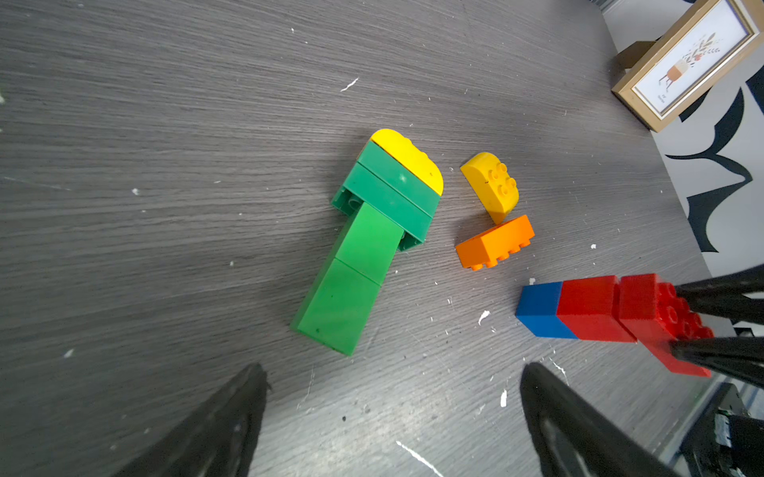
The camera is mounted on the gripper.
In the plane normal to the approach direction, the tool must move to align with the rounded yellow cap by 1.3 cm right and 4.4 cm up.
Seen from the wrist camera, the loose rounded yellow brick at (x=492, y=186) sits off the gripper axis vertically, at 1.2 cm up.
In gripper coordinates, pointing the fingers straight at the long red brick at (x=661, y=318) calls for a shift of 16.1 cm right and 2.7 cm down.
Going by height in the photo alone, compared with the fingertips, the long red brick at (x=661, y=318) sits higher.
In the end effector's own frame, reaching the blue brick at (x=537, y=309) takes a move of 12.5 cm right, 7.0 cm down and 11.0 cm forward.
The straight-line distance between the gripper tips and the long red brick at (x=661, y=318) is 17.3 cm.
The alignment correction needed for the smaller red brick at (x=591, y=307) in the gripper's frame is 14.4 cm right and 4.5 cm down.
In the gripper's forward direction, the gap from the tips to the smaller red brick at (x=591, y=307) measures 8.4 cm.
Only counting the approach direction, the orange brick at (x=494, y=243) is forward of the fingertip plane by 11.6 cm.
